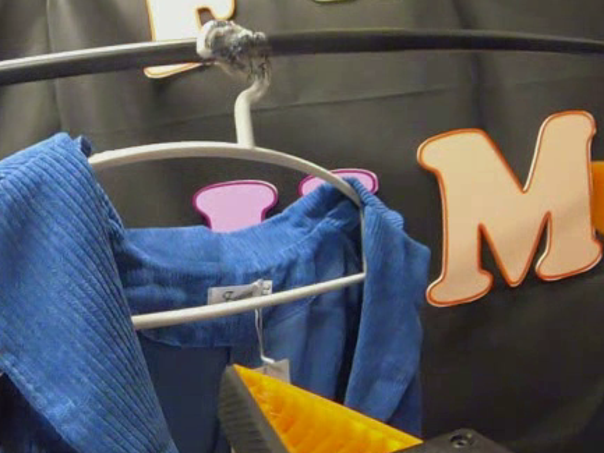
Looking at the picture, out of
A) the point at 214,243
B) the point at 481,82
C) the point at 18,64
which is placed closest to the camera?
the point at 18,64

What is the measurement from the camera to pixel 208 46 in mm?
226

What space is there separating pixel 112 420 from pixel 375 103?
0.648 metres

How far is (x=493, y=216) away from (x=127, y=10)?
2.708 feet

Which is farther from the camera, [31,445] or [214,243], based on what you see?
[214,243]

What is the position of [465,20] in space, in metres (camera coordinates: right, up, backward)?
(0.319, 0.365, -0.665)

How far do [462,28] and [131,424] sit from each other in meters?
0.772

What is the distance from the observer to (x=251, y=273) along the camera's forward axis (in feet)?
0.883

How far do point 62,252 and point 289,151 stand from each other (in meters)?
0.592

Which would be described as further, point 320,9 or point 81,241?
point 320,9

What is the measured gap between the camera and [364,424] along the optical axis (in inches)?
4.51

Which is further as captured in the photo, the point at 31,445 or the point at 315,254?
the point at 315,254

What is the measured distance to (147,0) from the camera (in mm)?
765

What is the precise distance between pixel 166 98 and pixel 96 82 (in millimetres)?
178

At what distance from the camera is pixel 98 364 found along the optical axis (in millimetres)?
139

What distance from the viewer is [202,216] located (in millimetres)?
757

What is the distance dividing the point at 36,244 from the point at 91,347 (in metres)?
0.048

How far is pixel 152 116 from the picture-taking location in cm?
76.4

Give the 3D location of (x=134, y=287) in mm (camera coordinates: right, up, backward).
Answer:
(-85, -38, -219)

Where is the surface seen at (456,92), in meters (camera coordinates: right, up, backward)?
(0.265, 0.220, -0.663)

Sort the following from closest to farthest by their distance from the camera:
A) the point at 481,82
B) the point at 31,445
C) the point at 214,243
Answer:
the point at 31,445, the point at 214,243, the point at 481,82

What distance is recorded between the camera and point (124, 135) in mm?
776

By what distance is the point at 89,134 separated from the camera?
79.3 cm
